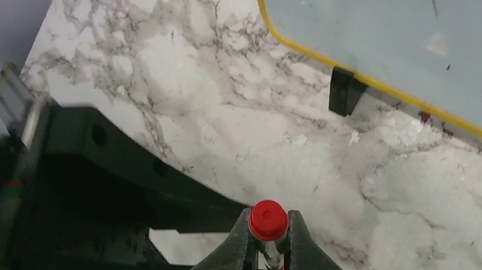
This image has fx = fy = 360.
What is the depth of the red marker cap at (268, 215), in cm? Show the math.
True span ≈ 1.3 cm
Edge pixels: (268, 199), (268, 240)
Span in pixels = 240 - 199 = 41 px
Depth = focal length × true span / span in pixels = 360 × 1.3 / 41 = 11.4 cm
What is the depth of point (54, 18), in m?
0.470
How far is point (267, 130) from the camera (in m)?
0.275
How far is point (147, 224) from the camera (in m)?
0.157
